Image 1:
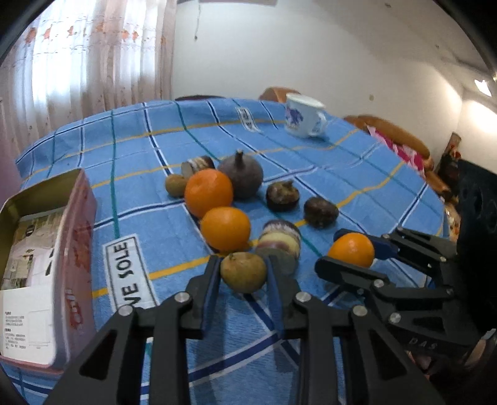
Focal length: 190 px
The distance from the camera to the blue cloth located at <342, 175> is 28.6 centimeters.
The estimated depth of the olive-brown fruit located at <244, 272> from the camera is 10.4 centimeters.
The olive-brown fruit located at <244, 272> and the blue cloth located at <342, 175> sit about 26.5 centimeters from each other.
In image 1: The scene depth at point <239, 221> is 14.5 centimeters.
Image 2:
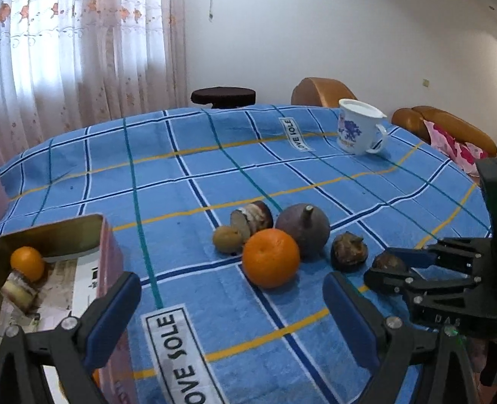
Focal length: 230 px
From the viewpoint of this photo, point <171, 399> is 10.0 centimeters away.
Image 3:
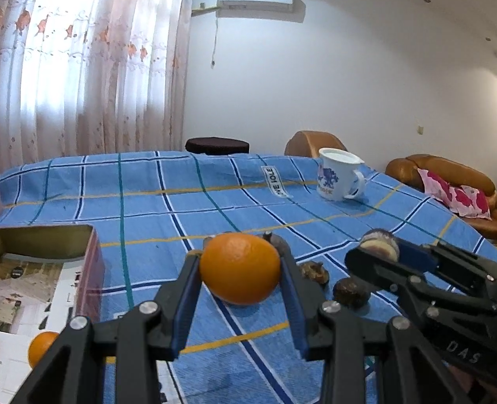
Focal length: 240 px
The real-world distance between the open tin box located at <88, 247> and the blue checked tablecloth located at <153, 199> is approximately 22.3 centimeters.
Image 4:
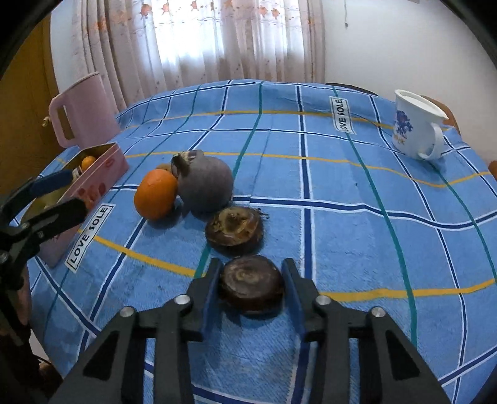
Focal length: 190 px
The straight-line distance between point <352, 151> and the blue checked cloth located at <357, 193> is 9.6 centimeters.
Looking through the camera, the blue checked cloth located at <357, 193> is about 16.3 centimeters away.
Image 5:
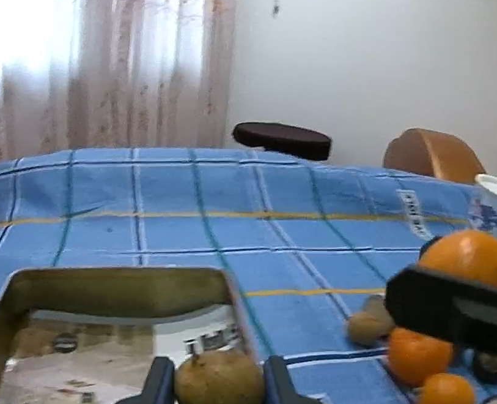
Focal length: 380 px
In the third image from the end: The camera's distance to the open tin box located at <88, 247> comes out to 17.1 centimeters.
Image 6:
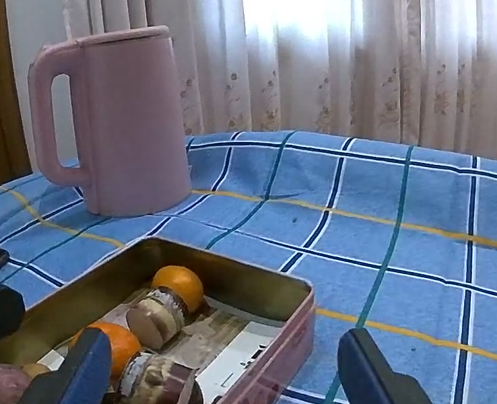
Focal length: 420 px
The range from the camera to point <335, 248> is 38.0 centimeters.
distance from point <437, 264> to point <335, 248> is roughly 9.8 centimeters
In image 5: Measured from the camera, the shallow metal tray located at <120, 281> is 23.2 centimeters away.
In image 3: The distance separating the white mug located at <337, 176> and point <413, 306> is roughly 41.2 centimeters.
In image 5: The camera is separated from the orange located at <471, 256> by 9.7 centimeters.
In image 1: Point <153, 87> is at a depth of 154.0 centimeters.
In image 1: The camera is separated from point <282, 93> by 128.0 centimeters.
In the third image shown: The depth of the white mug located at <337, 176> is 47.4 centimeters.
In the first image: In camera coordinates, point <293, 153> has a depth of 32.5 centimeters.
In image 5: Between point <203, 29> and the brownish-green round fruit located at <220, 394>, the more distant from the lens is point <203, 29>.
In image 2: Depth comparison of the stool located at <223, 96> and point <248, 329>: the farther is the stool located at <223, 96>.
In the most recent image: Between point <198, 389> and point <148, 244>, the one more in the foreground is point <198, 389>.
